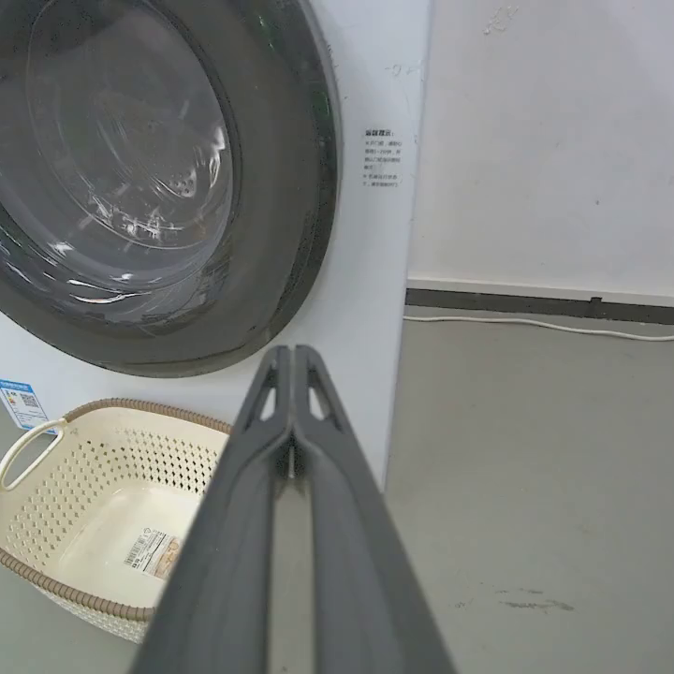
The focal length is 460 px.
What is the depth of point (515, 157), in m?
0.83
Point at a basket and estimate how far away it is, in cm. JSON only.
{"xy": [125, 408], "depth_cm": 63.1}
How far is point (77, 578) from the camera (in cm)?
58.4
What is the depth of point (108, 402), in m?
0.63
